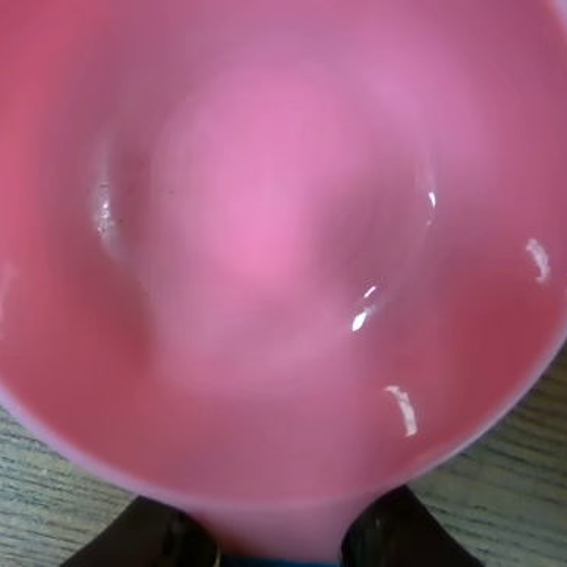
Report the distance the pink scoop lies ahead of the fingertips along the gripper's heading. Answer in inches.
0.5 inches.
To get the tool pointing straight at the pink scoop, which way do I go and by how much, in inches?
0.1 inches to the left; 1.6 inches up.
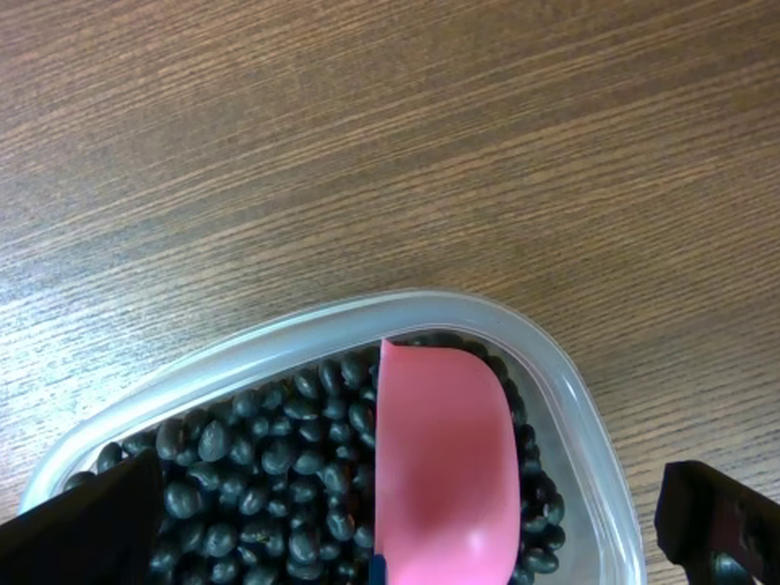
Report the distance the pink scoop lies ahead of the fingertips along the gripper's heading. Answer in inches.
0.8 inches.
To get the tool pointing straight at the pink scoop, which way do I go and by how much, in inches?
0.3 inches to the right; 1.2 inches down.
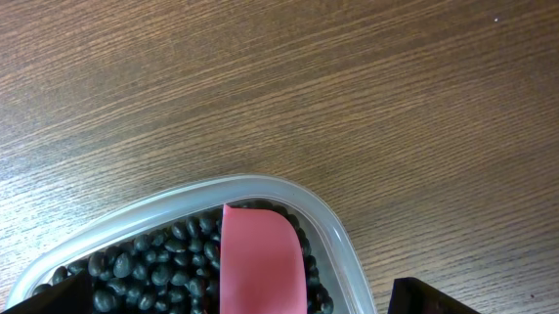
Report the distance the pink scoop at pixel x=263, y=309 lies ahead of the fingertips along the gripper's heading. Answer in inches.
0.9 inches.
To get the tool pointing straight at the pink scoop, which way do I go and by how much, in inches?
0.3 inches to the right; 1.2 inches down.
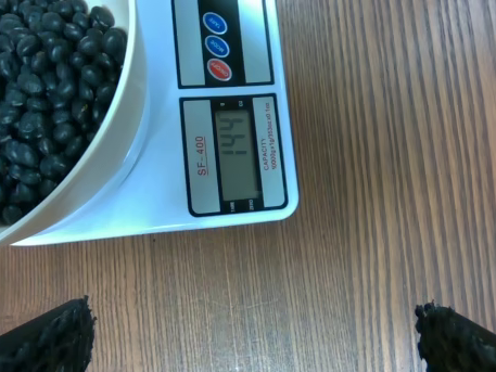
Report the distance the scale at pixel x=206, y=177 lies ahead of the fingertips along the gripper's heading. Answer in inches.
4.4 inches.
